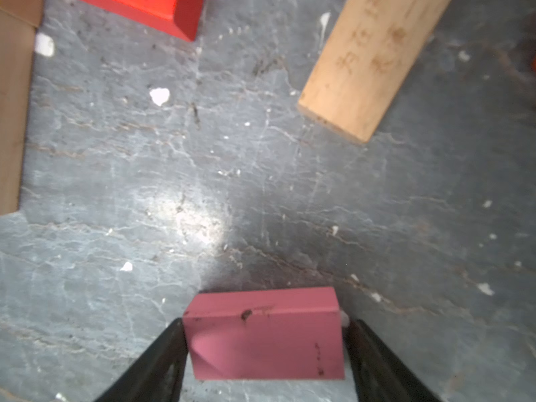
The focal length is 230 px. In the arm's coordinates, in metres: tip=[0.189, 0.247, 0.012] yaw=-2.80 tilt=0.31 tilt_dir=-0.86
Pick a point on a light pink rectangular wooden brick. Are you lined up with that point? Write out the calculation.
Light pink rectangular wooden brick: pixel (264, 344)
Where the gripper would land: (273, 330)
Offset right in the picture ~ -0.001 m
Offset up in the picture ~ 0.003 m
Picture right, in the arm's axes = (cos(yaw), sin(yaw)) = (cos(-2.80), sin(-2.80)) = (-0.942, -0.335)
Picture up, in the arm's axes = (-sin(yaw), cos(yaw)) = (0.335, -0.942)
Move = offset right * picture right + offset up * picture up = -0.001 * (-0.942, -0.335) + 0.003 * (0.335, -0.942) = (0.002, -0.002) m
New position = tip + move = (0.189, 0.247) + (0.002, -0.002) = (0.191, 0.245) m
Length of the move = sqrt(0.002**2 + (-0.002)**2) = 0.003 m
Lined up (within 0.02 m)? 0.003 < 0.02, so yes
